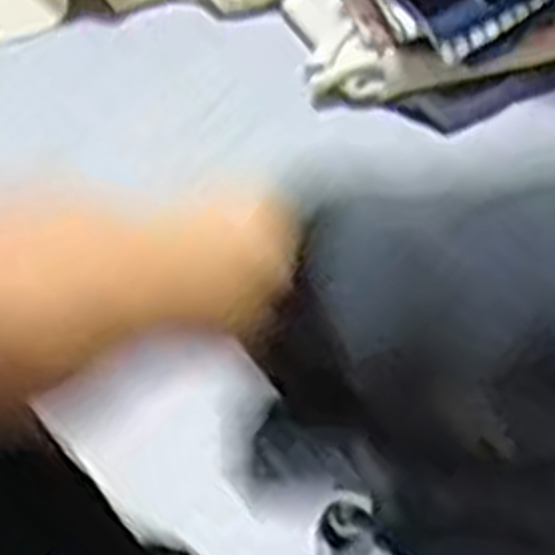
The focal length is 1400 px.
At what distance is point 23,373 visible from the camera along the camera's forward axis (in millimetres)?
381

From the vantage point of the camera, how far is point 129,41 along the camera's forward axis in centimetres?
133.9

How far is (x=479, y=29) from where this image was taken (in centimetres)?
119.7

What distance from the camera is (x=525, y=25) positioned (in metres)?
1.226

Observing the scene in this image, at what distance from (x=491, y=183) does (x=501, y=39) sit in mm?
129

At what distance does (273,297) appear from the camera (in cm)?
34.3

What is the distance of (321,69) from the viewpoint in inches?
50.45

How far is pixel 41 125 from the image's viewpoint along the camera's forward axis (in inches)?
51.36

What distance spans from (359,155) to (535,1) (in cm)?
20.8

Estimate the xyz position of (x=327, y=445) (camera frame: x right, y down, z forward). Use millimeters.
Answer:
(14, 45, 375)

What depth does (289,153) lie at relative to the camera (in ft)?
4.171

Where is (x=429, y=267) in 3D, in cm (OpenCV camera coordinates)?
(3.5, -0.2, 32.4)

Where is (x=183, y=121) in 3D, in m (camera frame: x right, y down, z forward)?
(-0.087, -0.146, 1.310)

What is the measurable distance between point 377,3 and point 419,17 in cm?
7.1

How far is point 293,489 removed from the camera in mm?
383

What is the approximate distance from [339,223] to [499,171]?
0.931 meters

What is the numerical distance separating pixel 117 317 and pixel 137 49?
1.006m

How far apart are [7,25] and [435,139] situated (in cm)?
42.9
